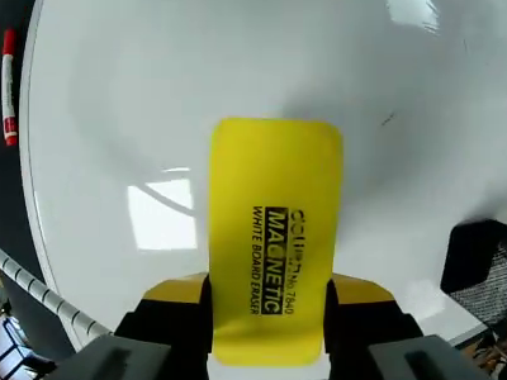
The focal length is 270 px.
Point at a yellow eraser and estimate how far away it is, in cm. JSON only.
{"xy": [275, 169], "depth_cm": 9.5}
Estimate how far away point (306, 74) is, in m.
0.190
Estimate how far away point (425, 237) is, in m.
0.200
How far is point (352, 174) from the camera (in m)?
0.195
